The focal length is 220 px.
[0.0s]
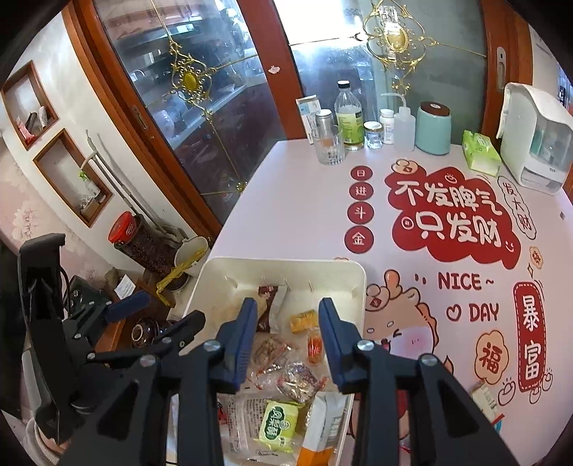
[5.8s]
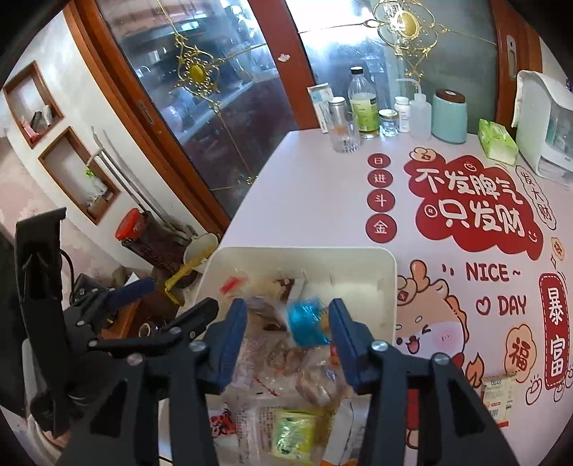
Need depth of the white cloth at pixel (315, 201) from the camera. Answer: Approx. 427 millimetres
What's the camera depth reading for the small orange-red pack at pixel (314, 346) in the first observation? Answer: Approx. 281 millimetres
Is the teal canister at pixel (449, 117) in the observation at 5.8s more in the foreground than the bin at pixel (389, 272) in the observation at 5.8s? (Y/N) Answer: N
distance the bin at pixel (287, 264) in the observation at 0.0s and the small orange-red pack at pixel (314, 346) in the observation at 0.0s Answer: Approx. 123 millimetres
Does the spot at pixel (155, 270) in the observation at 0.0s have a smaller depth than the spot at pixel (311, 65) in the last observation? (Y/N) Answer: N
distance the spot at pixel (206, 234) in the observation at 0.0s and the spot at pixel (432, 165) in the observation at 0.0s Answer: Approx. 1276 millimetres
